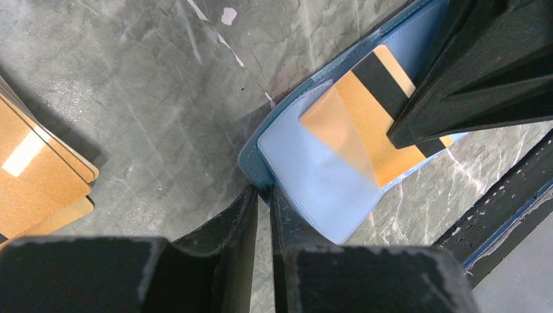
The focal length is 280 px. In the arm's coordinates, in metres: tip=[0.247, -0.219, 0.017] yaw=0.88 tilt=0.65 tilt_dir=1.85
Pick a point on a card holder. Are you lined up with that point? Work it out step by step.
Card holder: pixel (306, 176)
Spot straight below the gripper: (258, 184)
Error right in the image ≈ 0.024 m
Error up in the image ≈ 0.006 m
Image right, in the arm's axes = (cos(yaw), sin(yaw)) = (cos(0.88), sin(0.88)) = (0.637, 0.771)
Image up, in the arm's axes = (-sin(yaw), cos(yaw)) = (-0.771, 0.637)
Move = error right * image right + error up * image up = 0.024 * (0.637, 0.771) + 0.006 * (-0.771, 0.637) = (0.011, 0.022) m
Target = tip + move = (0.247, -0.219) + (0.011, 0.022) = (0.258, -0.197) m
Length of the move = sqrt(0.011^2 + 0.022^2) = 0.025 m
Lined up (within 0.02 m)? 0.025 >= 0.02, so no
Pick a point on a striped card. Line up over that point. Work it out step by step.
Striped card: pixel (362, 130)
Spot straight below the gripper: (258, 184)
Error right in the image ≈ 0.058 m
Error up in the image ≈ 0.029 m
Image right, in the arm's axes = (cos(yaw), sin(yaw)) = (cos(0.88), sin(0.88)) = (0.637, 0.771)
Image up, in the arm's axes = (-sin(yaw), cos(yaw)) = (-0.771, 0.637)
Move = error right * image right + error up * image up = 0.058 * (0.637, 0.771) + 0.029 * (-0.771, 0.637) = (0.015, 0.063) m
Target = tip + move = (0.247, -0.219) + (0.015, 0.063) = (0.262, -0.156) m
Length of the move = sqrt(0.015^2 + 0.063^2) = 0.065 m
Lined up before the move (within 0.02 m)? 0.065 >= 0.02, so no
